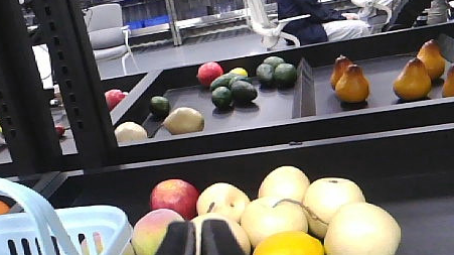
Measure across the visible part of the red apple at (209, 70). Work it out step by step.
Actual size ≈ 7.9 cm
Opposite edges: (199, 80), (218, 63)
Apparent size = √((218 - 199)² + (80 - 63)²) = 25 px
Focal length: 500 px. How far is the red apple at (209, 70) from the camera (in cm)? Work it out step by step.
Depth = focal length · actual size / apparent size = 500 · 7.9 / 25 = 158.0 cm
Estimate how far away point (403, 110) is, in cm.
85.7
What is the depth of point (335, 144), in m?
0.780
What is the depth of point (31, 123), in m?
0.922
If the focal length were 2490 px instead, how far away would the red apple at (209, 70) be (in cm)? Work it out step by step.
Depth = focal length · actual size / apparent size = 2490 · 7.9 / 25 = 786.8 cm
